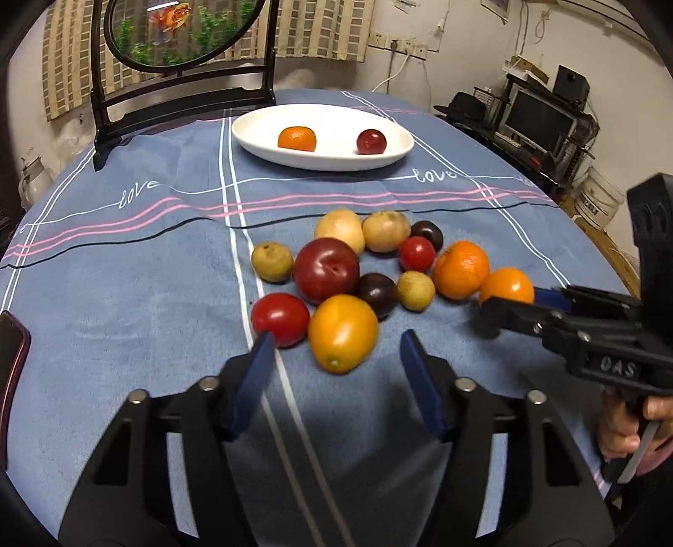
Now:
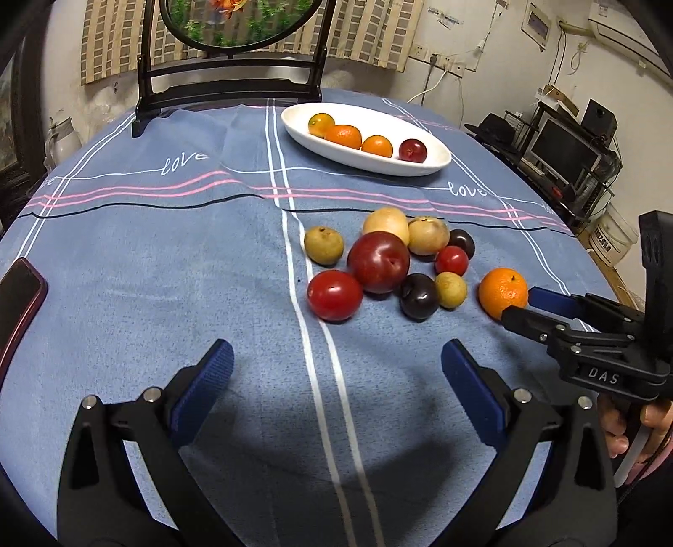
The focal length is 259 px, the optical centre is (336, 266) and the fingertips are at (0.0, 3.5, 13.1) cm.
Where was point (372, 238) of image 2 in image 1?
[313, 247]
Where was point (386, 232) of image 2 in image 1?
[329, 237]
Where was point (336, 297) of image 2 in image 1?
[278, 319]
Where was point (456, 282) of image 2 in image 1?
[419, 282]
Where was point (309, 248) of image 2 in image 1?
[256, 267]
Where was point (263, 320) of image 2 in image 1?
[214, 351]
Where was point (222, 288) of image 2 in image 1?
[176, 321]
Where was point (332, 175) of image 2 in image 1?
[286, 182]
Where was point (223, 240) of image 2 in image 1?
[176, 270]
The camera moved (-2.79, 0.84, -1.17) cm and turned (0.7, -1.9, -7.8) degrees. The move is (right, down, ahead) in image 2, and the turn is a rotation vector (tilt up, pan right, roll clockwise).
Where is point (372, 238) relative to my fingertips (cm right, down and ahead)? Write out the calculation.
Match in image 1: (313, 247)
Lens distortion: small
Corrected for the turn = (313, 247) rotated by (-0.7, 1.9, 7.8) degrees = (324, 248)
Shift in x = 324 - 372 = -48 px
Pixels from centre = 324 - 336 = -12 px
Depth = (focal length * move right - pixels from centre * move ahead) / shift = (259 * (-2.79) - (-12) * (-1.17)) / (-48) = (-722.61 - 14.04) / (-48) = -736.65 / (-48) = 15.3 cm
Right of the camera = (x - centre x) * depth / focal length = (372 - 336) * 15.3 / 259 = 2.1 cm
Down from the camera = (y - centre y) * depth / focal length = (238 - 266) * 15.3 / 259 = -1.7 cm
Offset = (right, down, depth) - fingertips = (2.1, -1.7, 15.3) - (0.0, 3.5, 13.1) = (2.1, -5.2, 2.2) cm
If I closed now, would that point be between the fingertips? no
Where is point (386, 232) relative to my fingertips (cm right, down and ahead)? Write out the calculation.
Match in image 1: (329, 237)
Lens distortion: small
Corrected for the turn = (329, 237) rotated by (-0.7, 1.9, 7.8) degrees = (341, 240)
Shift in x = 341 - 386 = -45 px
Pixels from centre = 341 - 336 = 5 px
Depth = (focal length * move right - pixels from centre * move ahead) / shift = (259 * (-2.79) - 5 * (-1.17)) / (-45) = (-722.61 - (-5.85)) / (-45) = -716.76 / (-45) = 15.9 cm
Right of the camera ≈ 3.2 cm
Down from the camera ≈ -2.2 cm
Offset = (right, down, depth) - fingertips = (3.2, -2.2, 15.9) - (0.0, 3.5, 13.1) = (3.2, -5.7, 2.8) cm
If I closed now, would that point be between the fingertips? no
